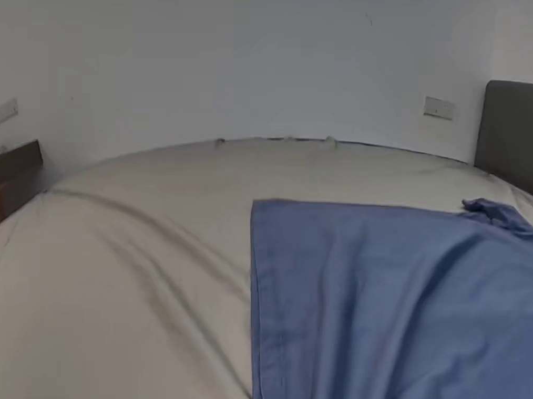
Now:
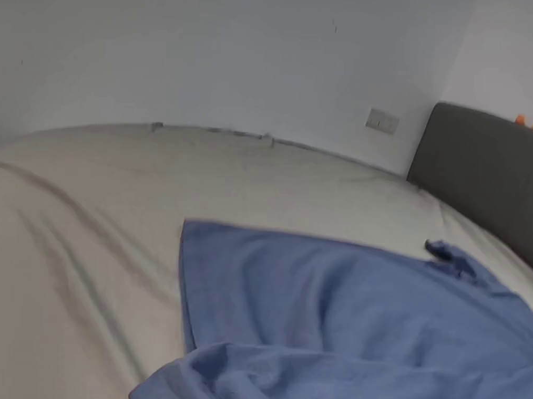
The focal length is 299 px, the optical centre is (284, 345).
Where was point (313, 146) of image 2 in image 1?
[375, 143]
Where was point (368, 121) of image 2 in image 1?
[425, 110]
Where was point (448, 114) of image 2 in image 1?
[500, 91]
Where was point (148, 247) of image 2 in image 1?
[233, 256]
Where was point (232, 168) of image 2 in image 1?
[301, 173]
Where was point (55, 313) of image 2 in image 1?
[148, 323]
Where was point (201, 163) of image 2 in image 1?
[270, 172]
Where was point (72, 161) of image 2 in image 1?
[142, 183]
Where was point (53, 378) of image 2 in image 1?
[150, 384]
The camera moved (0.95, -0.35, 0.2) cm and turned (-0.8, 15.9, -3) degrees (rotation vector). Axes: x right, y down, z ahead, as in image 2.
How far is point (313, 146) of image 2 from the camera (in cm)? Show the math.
In image 1: (375, 143)
Lens distortion: too large to triangulate
Depth ~ 122.0 cm
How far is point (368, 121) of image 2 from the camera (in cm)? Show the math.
In image 1: (425, 110)
Lens distortion: too large to triangulate
Depth ~ 115.5 cm
